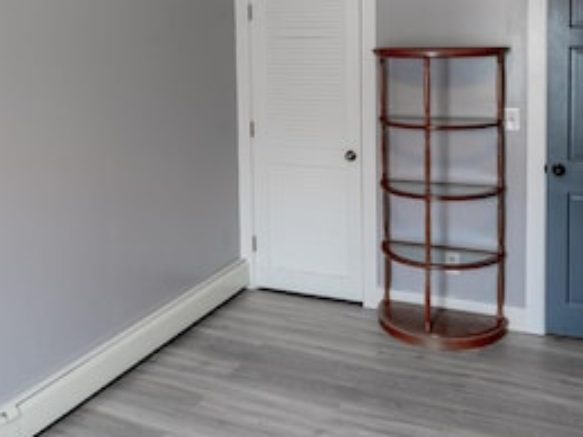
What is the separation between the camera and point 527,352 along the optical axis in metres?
4.24

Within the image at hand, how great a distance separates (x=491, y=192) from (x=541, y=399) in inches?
41.8

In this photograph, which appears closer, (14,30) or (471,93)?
(14,30)

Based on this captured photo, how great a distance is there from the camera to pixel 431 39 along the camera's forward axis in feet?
14.4

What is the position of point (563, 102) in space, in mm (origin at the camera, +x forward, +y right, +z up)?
(4153, 1378, 601)

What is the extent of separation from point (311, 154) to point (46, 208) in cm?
196

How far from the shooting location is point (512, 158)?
172 inches

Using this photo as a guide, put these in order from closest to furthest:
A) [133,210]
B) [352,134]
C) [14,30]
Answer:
1. [14,30]
2. [133,210]
3. [352,134]

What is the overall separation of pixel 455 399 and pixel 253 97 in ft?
7.04

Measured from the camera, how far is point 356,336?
14.4 feet

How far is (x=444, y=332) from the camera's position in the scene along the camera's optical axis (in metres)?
4.39

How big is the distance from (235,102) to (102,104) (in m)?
1.43

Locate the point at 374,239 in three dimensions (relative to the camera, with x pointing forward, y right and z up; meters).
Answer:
(4.76, 0.48, -0.11)

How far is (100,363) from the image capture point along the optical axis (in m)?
3.64

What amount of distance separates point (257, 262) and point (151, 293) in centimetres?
111

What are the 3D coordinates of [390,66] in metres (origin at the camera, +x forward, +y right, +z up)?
(4.47, 0.55, 0.86)

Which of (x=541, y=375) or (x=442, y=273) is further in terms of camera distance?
(x=442, y=273)

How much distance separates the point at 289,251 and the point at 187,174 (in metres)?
0.95

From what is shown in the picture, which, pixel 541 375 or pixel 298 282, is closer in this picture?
pixel 541 375

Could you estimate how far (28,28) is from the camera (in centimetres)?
303

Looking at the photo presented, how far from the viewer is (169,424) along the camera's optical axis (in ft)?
11.2

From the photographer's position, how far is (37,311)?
326cm

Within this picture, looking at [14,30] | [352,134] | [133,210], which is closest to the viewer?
[14,30]
